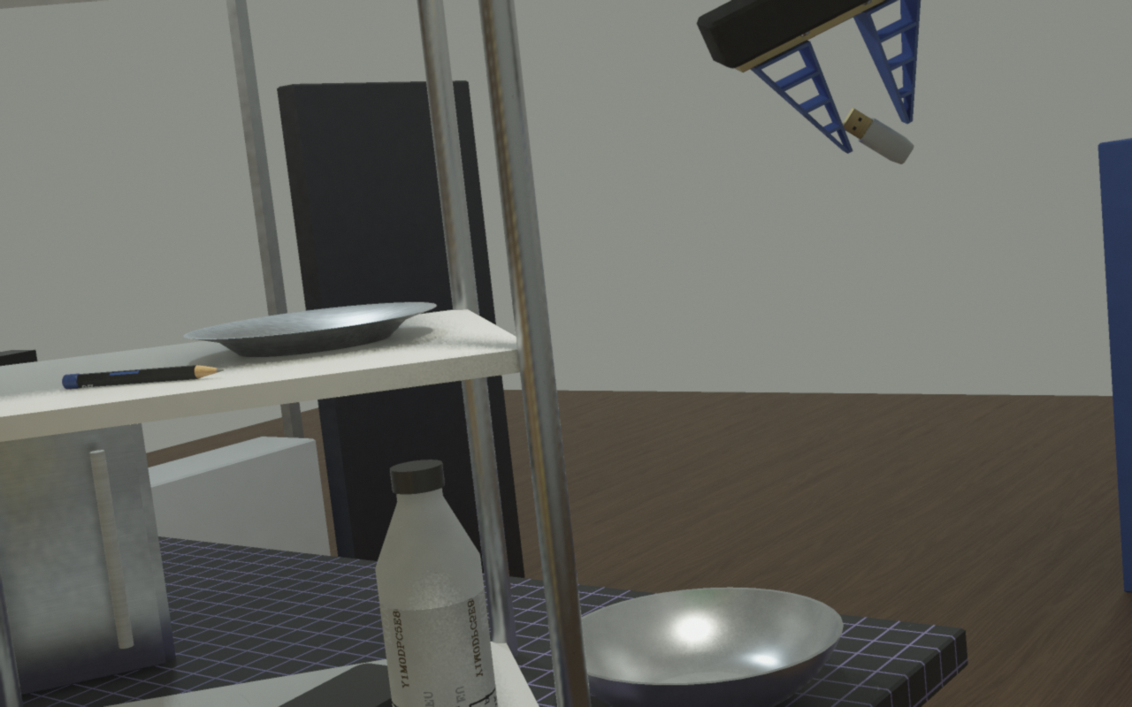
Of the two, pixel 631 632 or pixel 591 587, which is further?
pixel 591 587

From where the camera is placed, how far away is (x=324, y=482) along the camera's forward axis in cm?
495.1

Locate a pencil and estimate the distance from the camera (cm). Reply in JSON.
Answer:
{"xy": [137, 376], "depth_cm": 77.5}

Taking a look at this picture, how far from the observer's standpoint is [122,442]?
3.611 ft

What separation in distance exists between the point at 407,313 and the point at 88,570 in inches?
15.01

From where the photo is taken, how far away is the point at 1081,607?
2868 millimetres

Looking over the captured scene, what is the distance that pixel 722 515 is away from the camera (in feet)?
12.825

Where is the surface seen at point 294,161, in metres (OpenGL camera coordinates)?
(-0.554, 0.393, -2.892)

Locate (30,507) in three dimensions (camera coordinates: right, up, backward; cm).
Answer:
(-40.9, -11.8, -107.9)

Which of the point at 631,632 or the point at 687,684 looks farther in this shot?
the point at 631,632

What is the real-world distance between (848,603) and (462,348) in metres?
2.425

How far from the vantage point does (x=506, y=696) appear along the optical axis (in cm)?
94.6

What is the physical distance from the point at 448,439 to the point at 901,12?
8.351ft

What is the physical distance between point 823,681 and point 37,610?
59.6 centimetres

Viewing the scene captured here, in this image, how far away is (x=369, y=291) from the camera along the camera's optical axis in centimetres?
302.1

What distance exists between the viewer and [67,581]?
3.587ft

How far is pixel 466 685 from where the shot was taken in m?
0.794

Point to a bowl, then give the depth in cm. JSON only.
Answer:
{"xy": [707, 648], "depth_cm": 99.7}
